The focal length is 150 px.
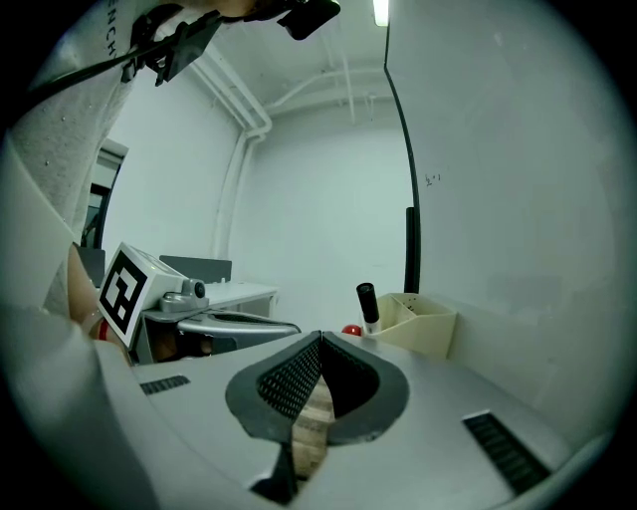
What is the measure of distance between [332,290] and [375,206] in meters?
1.02

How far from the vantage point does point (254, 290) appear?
1.52 m

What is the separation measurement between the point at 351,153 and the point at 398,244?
1204mm

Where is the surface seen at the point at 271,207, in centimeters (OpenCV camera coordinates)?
(-61.7, -58.4, 183.1)

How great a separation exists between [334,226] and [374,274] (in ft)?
2.19

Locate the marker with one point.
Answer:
[366,305]

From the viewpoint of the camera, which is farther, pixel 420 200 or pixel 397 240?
pixel 397 240

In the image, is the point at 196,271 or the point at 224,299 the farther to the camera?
the point at 196,271

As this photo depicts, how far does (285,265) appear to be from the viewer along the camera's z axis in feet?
5.78

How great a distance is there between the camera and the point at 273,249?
1.80 meters

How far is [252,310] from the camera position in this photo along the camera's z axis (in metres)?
1.81

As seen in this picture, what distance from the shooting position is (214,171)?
1488mm

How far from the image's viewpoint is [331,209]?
164.1 centimetres

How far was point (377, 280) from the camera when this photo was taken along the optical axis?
150.2 centimetres

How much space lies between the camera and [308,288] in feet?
5.55

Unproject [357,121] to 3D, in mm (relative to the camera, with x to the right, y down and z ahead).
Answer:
(516, -1777, 1601)

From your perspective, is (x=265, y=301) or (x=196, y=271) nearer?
(x=196, y=271)

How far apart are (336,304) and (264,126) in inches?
98.21
